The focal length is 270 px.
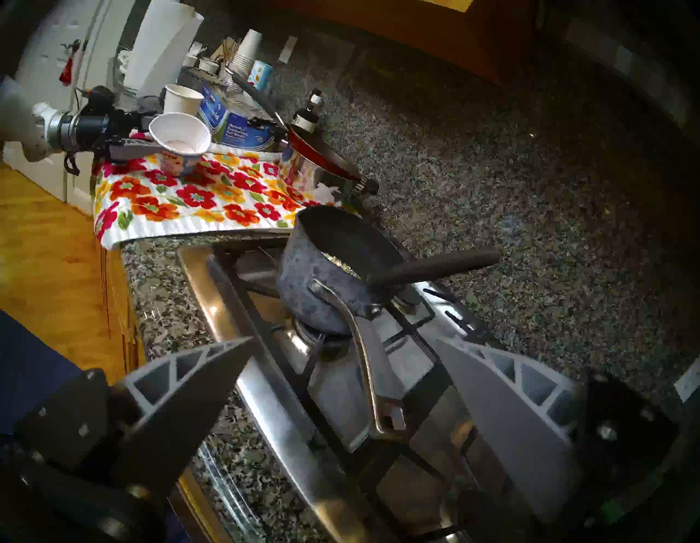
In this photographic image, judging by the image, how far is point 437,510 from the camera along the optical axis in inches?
8.93

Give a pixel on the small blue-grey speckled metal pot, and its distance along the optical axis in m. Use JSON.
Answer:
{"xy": [324, 277], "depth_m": 0.266}

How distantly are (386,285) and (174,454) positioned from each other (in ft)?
0.676

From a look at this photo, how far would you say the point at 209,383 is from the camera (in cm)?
7.7

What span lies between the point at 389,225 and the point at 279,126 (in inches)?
15.21

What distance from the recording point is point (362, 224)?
38.4 cm

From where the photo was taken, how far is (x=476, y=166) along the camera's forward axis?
0.594 metres

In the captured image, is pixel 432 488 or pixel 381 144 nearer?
pixel 432 488

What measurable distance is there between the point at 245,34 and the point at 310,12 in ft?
1.637

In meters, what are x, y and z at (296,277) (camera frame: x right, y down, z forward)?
(-0.053, 0.009, 0.288)

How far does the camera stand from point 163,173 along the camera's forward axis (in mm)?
431

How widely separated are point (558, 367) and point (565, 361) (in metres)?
0.021

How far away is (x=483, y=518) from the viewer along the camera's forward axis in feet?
0.760

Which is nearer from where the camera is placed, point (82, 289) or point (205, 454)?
point (205, 454)

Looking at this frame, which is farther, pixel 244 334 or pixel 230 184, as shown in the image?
pixel 230 184

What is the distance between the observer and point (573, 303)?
49.0cm

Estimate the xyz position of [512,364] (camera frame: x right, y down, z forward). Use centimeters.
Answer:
(5.1, 2.9, 7.6)

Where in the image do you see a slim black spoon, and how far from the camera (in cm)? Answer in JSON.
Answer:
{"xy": [435, 265], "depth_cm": 19.7}

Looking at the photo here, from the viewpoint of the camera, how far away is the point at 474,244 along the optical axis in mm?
619
